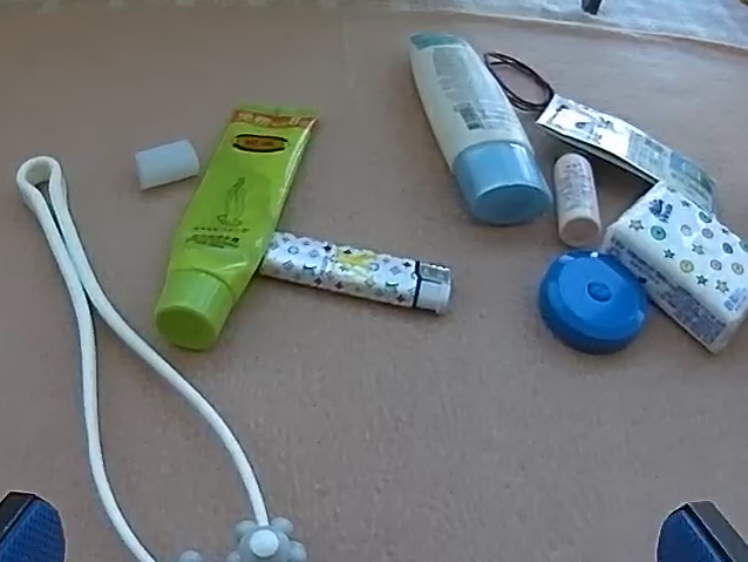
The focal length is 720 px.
Question: Sweeping your gaze up the frame from its lower edge, which would you notice first, the blue round tape measure or the small white cap @ (167, 162)?
Answer: The blue round tape measure.

Question: A person facing toward the camera: which side of the green tube is the blue round tape measure on for them, left or right?
Answer: Left.

Question: If the camera rolled a half turn around its lens axis, which side of the image would the blue round tape measure be on, left or right?
Answer: Left.

Question: Suppose the arm on whichever side of the frame is closer handles the green tube. Is that the left-side arm?
Answer: Yes.

